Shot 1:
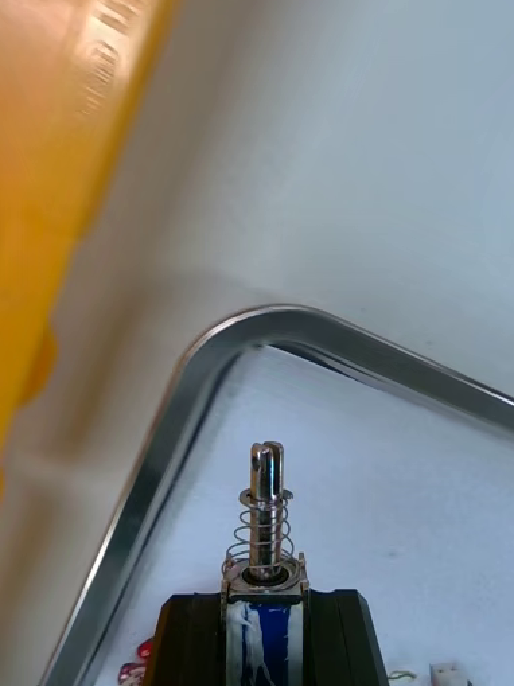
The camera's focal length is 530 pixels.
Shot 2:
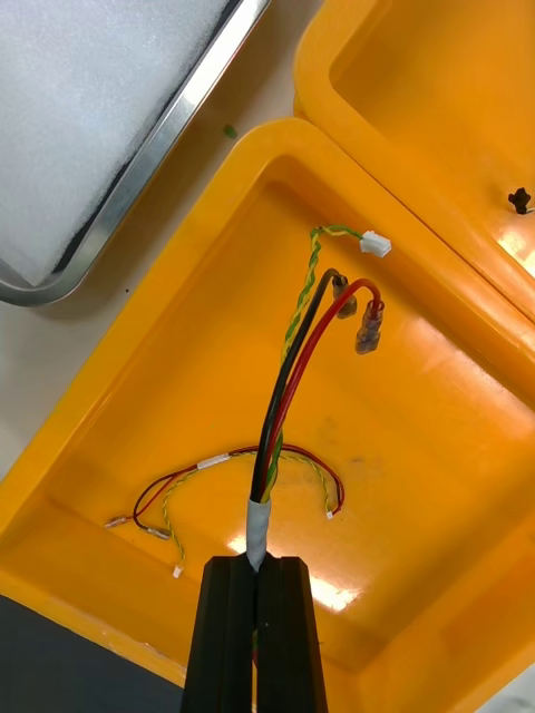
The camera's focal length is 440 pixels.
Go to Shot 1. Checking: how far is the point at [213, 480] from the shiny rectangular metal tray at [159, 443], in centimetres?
4.3 centimeters
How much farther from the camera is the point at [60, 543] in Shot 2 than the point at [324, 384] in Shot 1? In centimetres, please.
7.7 centimeters
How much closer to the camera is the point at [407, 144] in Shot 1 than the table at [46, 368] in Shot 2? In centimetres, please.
9.1 centimeters
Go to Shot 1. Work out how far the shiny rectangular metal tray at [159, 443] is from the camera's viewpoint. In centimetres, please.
18.5 centimeters
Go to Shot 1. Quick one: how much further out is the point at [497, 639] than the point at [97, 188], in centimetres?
12.7 centimeters
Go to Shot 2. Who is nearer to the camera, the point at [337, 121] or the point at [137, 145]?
The point at [337, 121]
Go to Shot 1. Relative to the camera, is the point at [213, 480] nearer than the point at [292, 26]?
No
